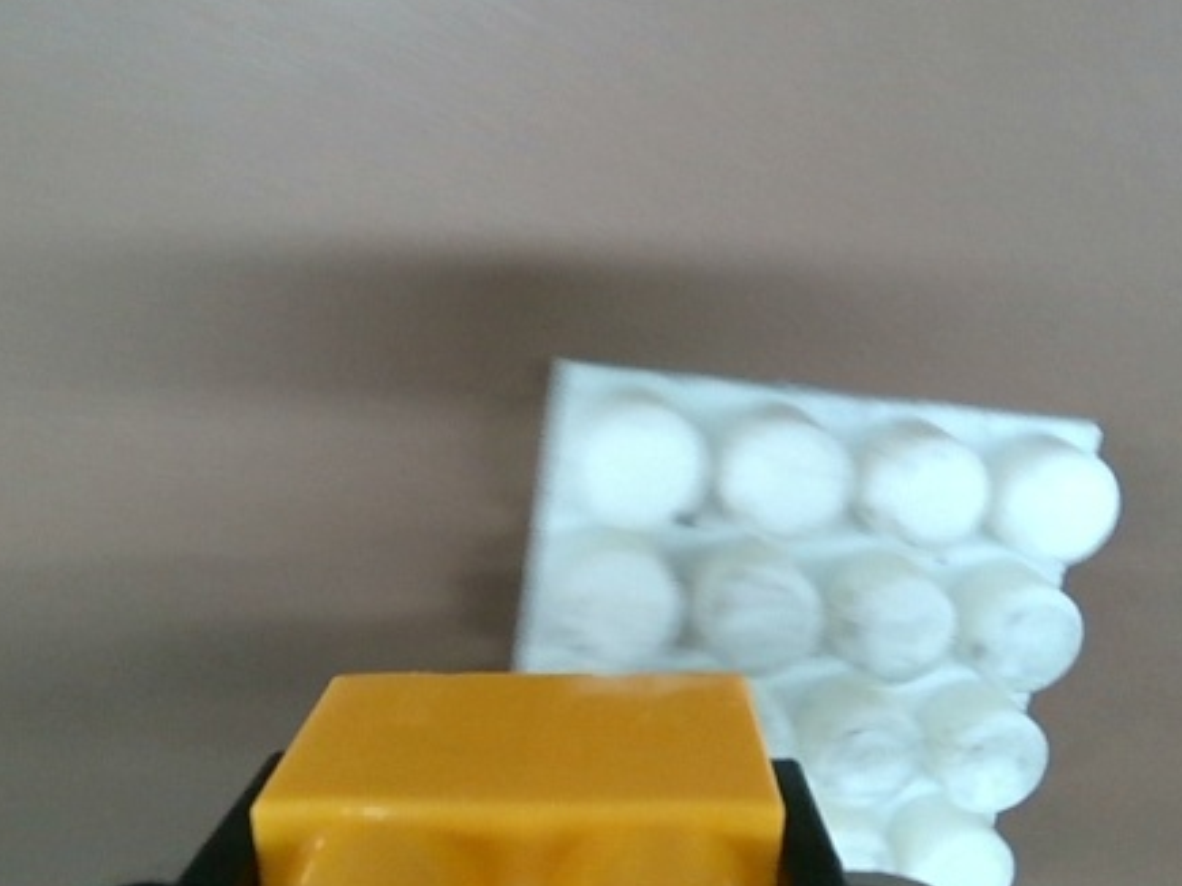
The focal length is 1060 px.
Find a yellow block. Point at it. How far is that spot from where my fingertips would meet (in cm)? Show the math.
Where the fingertips would meet: at (534, 804), depth ≈ 16.4 cm
Yellow block: at (504, 854), depth ≈ 12.2 cm
Ahead = object depth − fingertip depth = 12.2 − 16.4 = -4.2 cm
Right of the fingertips ≈ -0.1 cm
Down from the fingertips ≈ -1.0 cm
Straight-line distance = √(ahead² + right² + down²) = √((-4.2)² + (-0.1)² + (-1.0)²) = 4.3 cm
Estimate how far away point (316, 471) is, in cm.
22.8
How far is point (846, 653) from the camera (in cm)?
23.5
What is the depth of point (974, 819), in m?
0.253
